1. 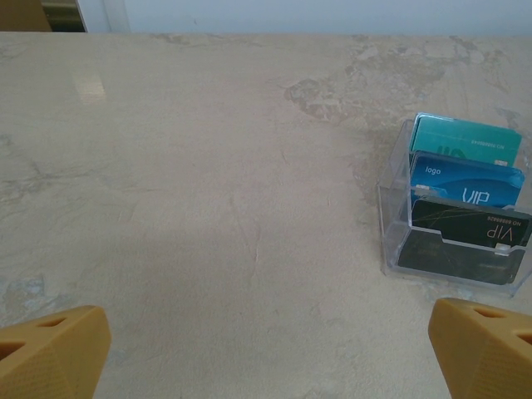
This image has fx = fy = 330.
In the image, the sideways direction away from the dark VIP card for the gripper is left.
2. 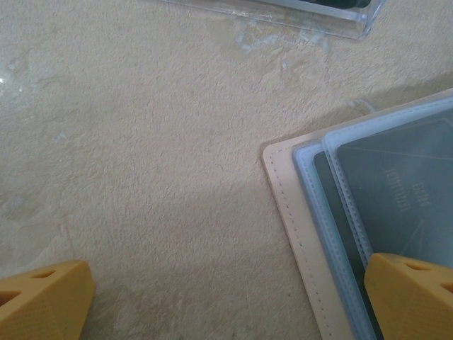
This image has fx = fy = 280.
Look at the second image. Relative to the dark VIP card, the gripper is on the left.
